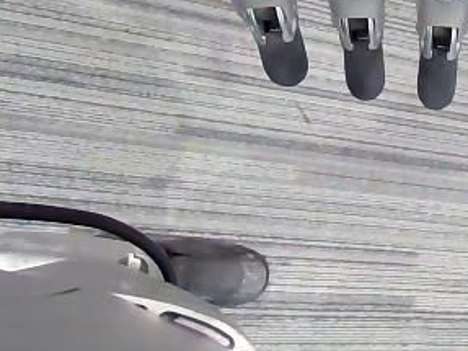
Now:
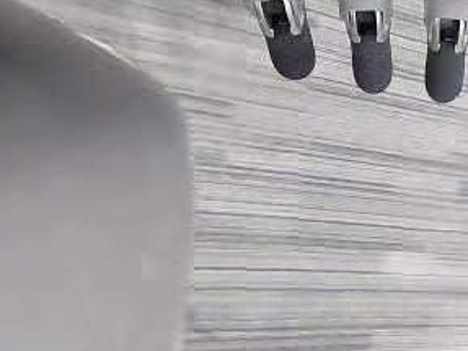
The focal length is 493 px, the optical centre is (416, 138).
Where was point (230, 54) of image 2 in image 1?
[414, 206]
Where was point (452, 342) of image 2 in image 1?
out of view
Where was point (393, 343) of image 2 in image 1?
out of view
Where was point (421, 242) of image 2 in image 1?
out of view
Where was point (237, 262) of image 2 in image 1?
out of view
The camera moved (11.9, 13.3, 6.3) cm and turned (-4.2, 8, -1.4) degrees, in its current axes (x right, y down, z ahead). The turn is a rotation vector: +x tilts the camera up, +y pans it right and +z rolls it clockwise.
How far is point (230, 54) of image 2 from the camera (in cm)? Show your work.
Match in image 1: (414, 206)
Lens distortion: small
Corrected for the turn = (414, 206) rotated by (4.2, -8, 1.4) degrees = (344, 169)
Parallax in y = 169 - 54 = 115 px
Pixels from centre = 169 - 138 = 31 px
Depth = (focal length * move down - pixels from centre * move ahead) / parallax = (493 * 13.3 - 31 * 6.3) / 115 = (6556.9 - 195.3) / 115 = 6361.6 / 115 = 55.3 cm
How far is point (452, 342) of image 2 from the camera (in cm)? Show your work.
Match in image 1: out of view, so can't triangulate
Estimated depth ~ 70.5 cm
